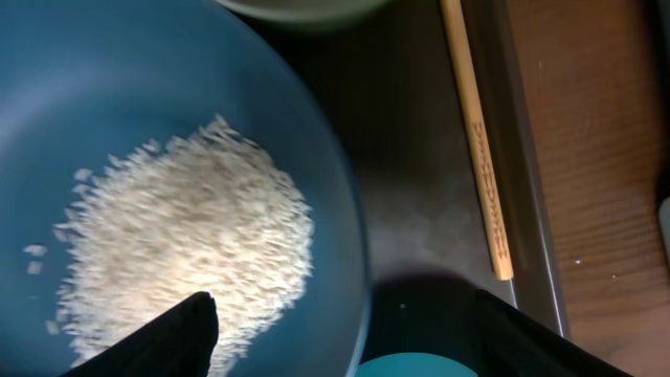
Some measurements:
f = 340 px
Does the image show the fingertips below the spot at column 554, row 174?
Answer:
Yes.
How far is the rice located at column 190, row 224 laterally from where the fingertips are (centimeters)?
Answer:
Left by 6.4 cm.
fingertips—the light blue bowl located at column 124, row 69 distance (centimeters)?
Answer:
Roughly 12.8 cm.
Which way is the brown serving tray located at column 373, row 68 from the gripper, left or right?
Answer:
Right.
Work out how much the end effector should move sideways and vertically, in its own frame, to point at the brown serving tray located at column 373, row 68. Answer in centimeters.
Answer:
Right by 1.7 cm and up by 5.4 cm.
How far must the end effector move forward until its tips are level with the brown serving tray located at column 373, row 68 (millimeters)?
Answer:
Roughly 88 mm.
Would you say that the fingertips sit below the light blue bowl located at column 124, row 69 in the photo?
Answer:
Yes.
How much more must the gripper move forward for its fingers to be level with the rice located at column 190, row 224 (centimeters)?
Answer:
Roughly 5.5 cm.
